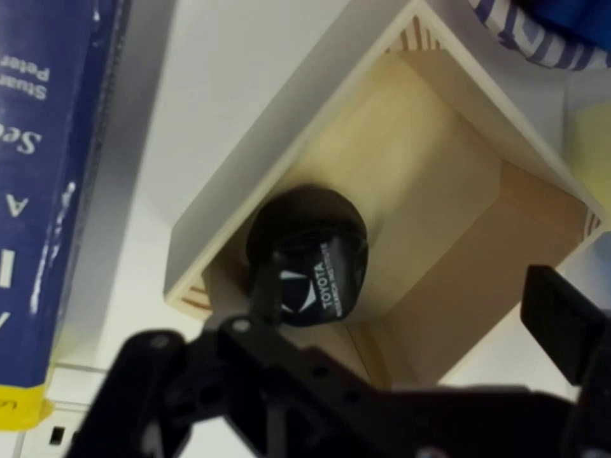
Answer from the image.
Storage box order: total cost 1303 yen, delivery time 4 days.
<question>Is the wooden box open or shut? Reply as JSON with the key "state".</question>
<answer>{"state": "open"}</answer>
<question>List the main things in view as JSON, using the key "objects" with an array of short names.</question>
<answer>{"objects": ["wooden box", "black Toyota-labelled item", "blue book", "black gripper", "white surface", "blue and white patterned item"]}</answer>
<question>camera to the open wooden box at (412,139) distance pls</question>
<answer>about 22.8cm</answer>
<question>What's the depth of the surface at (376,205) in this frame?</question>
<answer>about 24.0cm</answer>
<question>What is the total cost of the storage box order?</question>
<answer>The total cost is 1303 yen.</answer>
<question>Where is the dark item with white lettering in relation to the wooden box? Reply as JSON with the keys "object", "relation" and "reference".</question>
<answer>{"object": "dark item with white lettering", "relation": "in", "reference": "wooden box"}</answer>
